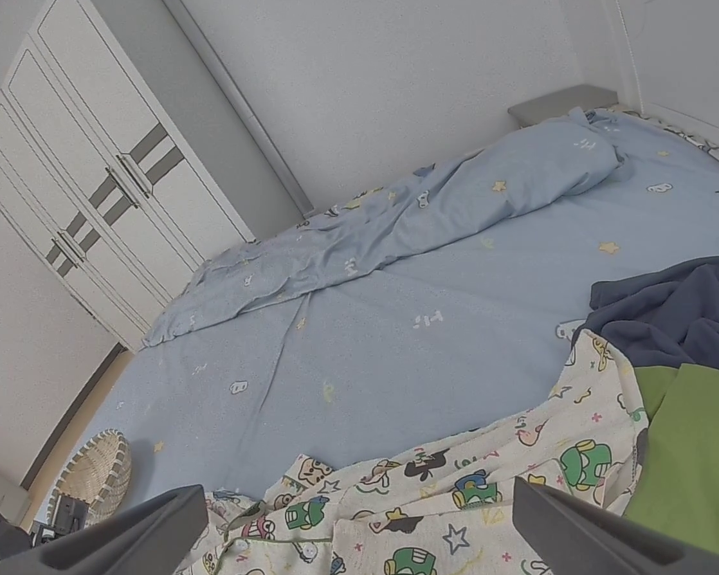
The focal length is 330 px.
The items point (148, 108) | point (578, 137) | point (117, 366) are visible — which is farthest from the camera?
point (117, 366)

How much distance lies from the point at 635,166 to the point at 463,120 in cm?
102.1

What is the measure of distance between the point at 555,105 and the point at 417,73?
615 mm

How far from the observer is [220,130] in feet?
4.679

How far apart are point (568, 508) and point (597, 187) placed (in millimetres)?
754

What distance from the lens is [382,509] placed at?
300 mm

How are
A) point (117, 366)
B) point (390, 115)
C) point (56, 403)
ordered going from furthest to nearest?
point (117, 366)
point (56, 403)
point (390, 115)

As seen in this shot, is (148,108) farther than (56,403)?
No

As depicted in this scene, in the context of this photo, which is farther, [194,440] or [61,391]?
[61,391]

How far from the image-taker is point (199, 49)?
1395 millimetres

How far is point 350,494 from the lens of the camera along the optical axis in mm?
316

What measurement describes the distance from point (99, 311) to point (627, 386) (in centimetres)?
266.5

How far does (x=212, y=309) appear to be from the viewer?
100.3 cm

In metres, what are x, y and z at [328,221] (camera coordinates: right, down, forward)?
(-0.107, -0.227, 1.141)

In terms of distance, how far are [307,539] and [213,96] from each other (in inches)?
70.50

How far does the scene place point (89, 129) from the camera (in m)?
1.170

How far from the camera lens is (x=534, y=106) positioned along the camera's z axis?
1251mm

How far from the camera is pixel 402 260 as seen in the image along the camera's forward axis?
73.3 centimetres

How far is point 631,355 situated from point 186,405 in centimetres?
82.2

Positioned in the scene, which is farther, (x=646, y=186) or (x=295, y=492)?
(x=646, y=186)

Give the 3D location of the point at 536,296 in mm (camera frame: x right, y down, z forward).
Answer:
(267, 10, 469)

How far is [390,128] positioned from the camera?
155.8 cm

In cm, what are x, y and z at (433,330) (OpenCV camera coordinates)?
(11.8, 6.7, 51.7)
